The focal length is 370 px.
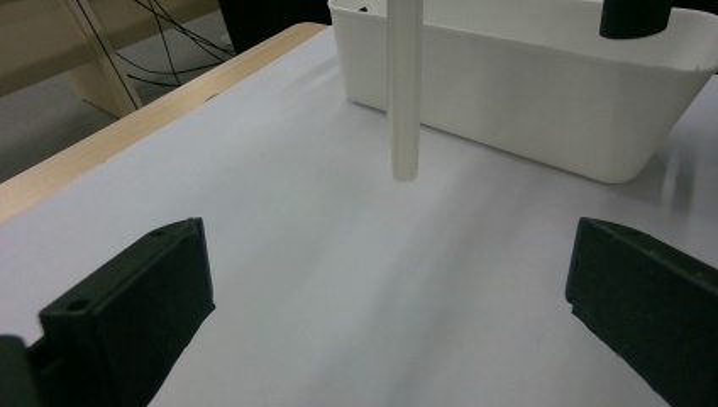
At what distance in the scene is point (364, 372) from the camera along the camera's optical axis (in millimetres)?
196

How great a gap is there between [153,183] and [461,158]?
0.26 meters

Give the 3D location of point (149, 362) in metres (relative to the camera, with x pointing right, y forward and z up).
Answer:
(-0.039, 0.067, -0.029)

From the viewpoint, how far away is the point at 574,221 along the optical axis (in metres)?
0.26

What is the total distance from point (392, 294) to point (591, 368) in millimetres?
112

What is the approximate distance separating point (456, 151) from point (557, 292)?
145mm

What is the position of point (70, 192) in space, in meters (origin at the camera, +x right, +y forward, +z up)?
(-0.244, 0.308, 0.010)

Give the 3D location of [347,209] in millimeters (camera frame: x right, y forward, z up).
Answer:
(-9, 280, -4)

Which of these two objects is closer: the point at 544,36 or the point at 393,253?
the point at 393,253

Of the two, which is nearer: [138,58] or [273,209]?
[273,209]

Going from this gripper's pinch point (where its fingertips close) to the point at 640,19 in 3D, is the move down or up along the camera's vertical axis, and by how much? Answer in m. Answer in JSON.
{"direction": "up", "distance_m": 0.083}

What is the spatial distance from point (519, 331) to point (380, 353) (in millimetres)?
80

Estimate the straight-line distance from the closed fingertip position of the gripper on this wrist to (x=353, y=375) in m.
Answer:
0.12

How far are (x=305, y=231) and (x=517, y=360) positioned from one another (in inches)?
6.14

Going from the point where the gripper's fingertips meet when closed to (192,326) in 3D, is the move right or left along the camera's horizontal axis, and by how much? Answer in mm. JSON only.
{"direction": "left", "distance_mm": 46}

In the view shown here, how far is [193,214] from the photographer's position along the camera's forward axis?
0.28 m

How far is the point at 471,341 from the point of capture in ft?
0.67

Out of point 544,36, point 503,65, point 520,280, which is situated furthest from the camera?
point 544,36

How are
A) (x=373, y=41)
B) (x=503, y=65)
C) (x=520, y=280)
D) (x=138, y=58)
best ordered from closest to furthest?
(x=520, y=280) < (x=503, y=65) < (x=373, y=41) < (x=138, y=58)

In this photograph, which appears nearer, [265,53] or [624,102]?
[624,102]

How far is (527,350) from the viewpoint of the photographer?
19.9cm

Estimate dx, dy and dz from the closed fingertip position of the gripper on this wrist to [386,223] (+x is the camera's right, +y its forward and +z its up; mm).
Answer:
(11, 156, -6)

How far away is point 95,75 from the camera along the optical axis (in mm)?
1521

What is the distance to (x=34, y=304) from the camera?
23.3 centimetres

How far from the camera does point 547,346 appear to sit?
20.0 cm

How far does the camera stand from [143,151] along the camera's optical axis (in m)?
0.34

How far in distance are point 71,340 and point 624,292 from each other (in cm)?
10.2
